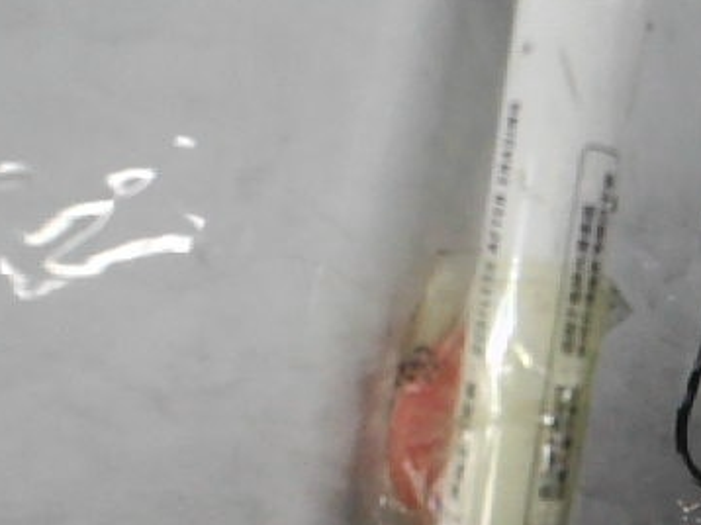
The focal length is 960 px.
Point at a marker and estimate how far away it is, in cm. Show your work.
Position in the image: (535, 322)
Edge pixels: (454, 417), (581, 438)
Apparent size = sqrt((581 - 454)**2 + (438 - 417)**2) = 129 px
Physical size ~ 1.5 cm
Distance = focal length * physical size / apparent size = 960 * 1.5 / 129 = 11.2 cm
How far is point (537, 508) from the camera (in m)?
0.112
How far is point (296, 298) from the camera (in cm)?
11.8
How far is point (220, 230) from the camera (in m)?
0.110
